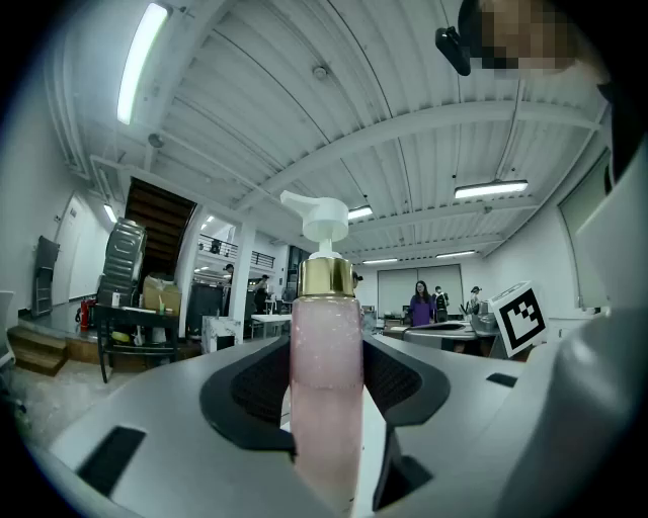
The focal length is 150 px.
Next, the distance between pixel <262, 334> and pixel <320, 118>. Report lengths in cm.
The distance is about 376 centimeters.

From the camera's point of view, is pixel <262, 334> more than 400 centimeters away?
nope

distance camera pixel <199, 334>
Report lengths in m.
Pixel <199, 334> sits about 2.04 meters away.

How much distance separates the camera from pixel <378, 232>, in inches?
It's about 143 inches away.

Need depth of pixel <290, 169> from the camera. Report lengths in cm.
182 centimeters from the camera.

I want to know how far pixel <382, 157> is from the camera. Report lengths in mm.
Its depth is about 1629 millimeters.

